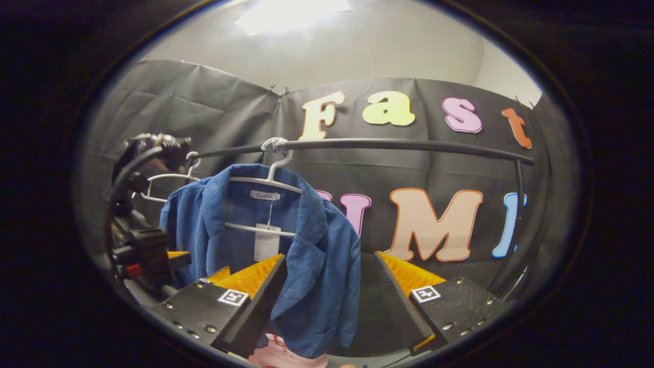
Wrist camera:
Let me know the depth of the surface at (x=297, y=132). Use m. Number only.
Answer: 0.832
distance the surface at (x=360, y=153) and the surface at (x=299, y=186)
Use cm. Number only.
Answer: 43.0
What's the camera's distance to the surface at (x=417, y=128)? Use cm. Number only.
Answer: 57.3
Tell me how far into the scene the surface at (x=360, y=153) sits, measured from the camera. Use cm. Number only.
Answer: 62.9
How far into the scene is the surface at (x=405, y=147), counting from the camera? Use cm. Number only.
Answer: 21.5
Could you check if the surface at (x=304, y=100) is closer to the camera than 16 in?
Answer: No
